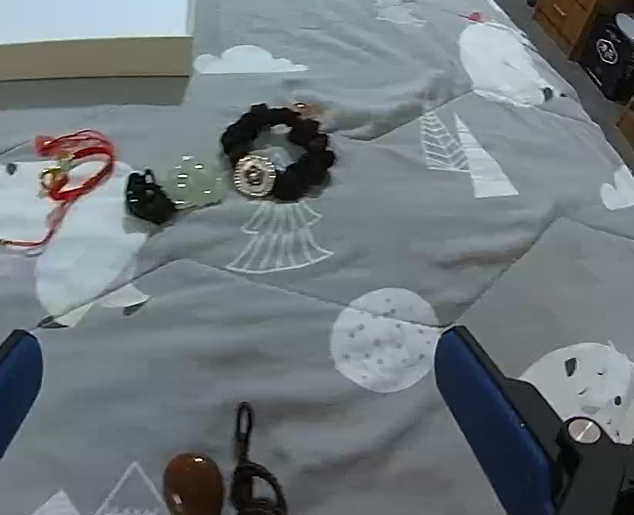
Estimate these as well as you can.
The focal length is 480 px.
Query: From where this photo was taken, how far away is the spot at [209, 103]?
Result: 0.298 meters
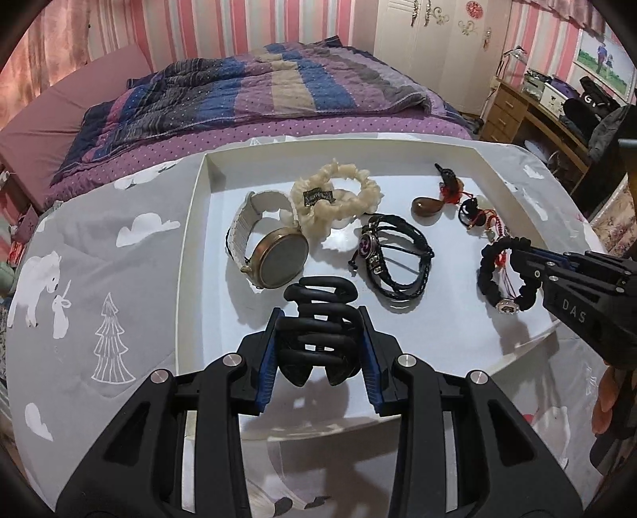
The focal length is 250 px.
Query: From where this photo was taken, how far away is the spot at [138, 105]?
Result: 0.916 meters
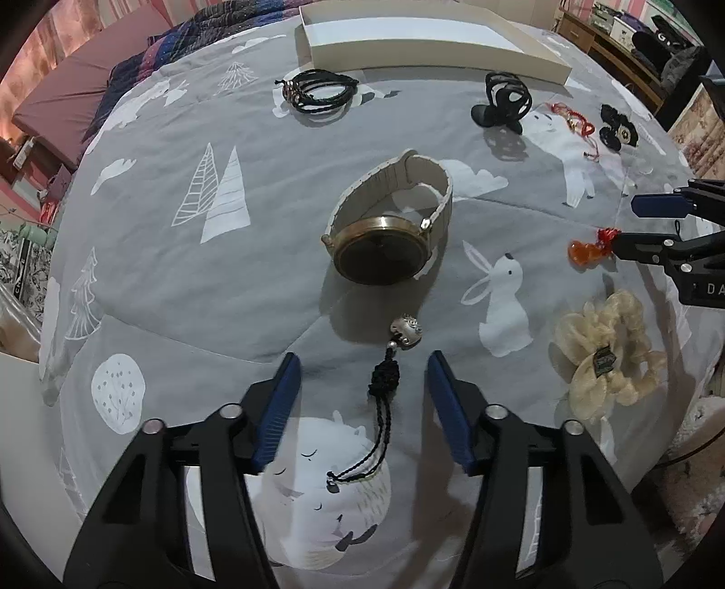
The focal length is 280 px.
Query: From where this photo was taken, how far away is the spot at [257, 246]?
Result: 0.152 meters
